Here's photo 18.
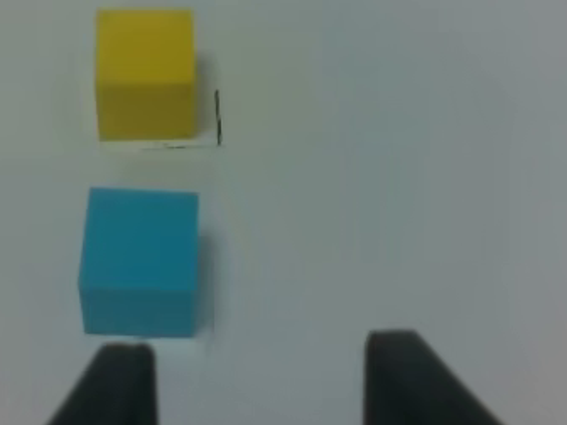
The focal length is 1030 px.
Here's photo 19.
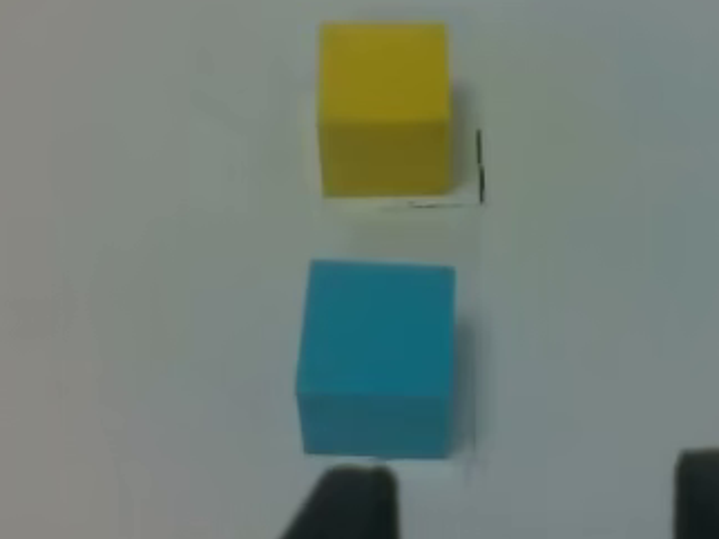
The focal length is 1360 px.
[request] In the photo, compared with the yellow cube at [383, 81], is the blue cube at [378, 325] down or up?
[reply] down
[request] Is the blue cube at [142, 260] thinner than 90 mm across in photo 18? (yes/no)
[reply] yes
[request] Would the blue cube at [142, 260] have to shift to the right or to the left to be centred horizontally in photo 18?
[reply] right
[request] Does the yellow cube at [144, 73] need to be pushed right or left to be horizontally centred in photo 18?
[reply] right
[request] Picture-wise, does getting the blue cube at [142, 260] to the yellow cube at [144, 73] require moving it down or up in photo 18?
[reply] up
